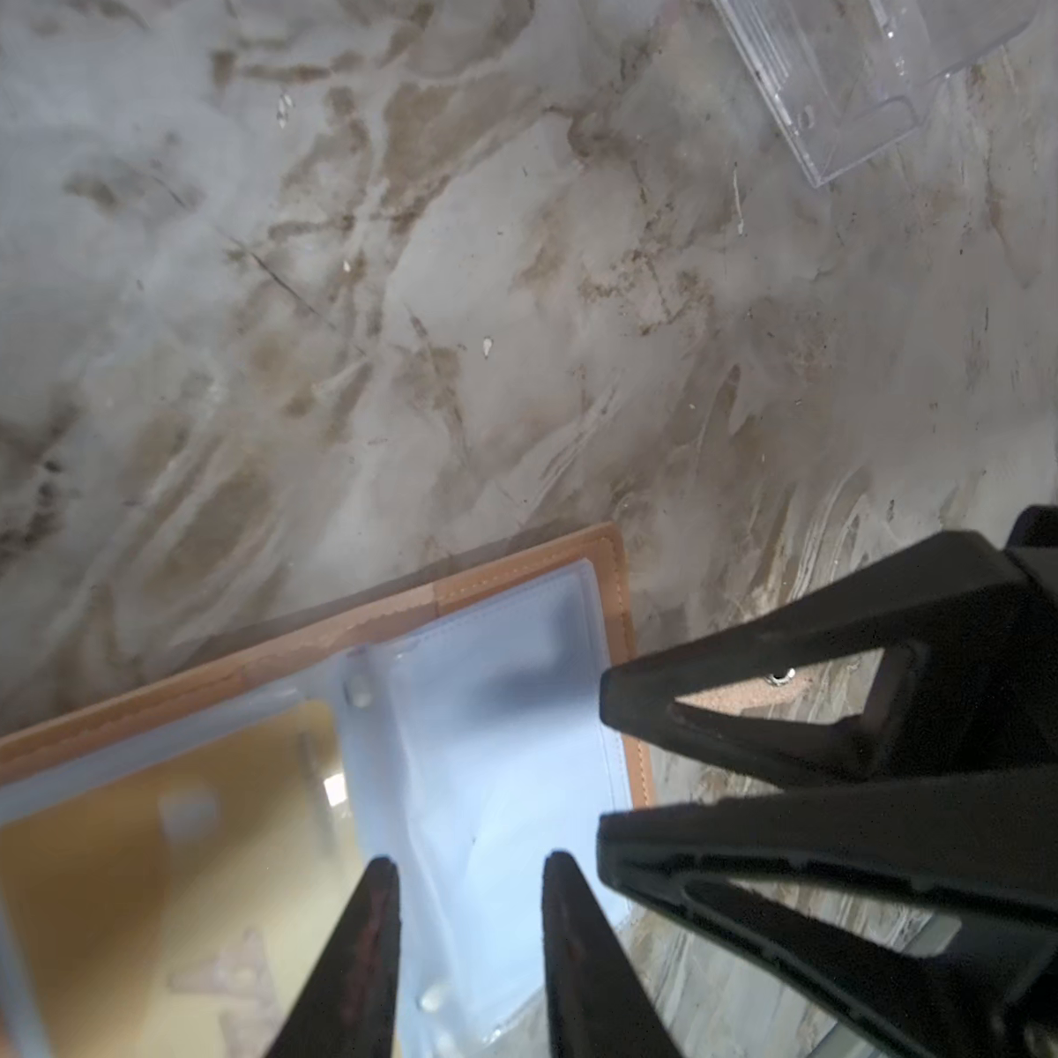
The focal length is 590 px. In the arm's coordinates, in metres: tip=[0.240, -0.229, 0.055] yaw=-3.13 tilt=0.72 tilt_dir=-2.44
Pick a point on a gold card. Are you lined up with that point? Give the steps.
Gold card: at (178, 883)
Going straight down, the gripper lands at: (369, 796)
Offset right in the picture ≈ -0.037 m
Offset up in the picture ≈ -0.007 m
Picture right, in the arm's axes = (cos(yaw), sin(yaw)) = (cos(-3.13), sin(-3.13)) = (-1.000, -0.012)
Picture up, in the arm's axes = (-sin(yaw), cos(yaw)) = (0.012, -1.000)
Move = offset right × picture right + offset up × picture up = -0.037 × (-1.000, -0.012) + (-0.007) × (0.012, -1.000) = (0.037, 0.007) m
Goal = tip + move = (0.240, -0.229) + (0.037, 0.007) = (0.277, -0.222) m
Length of the move = √(0.037² + 0.007²) = 0.038 m
Lined up (within 0.02 m)? 0.038 ≥ 0.02, so no
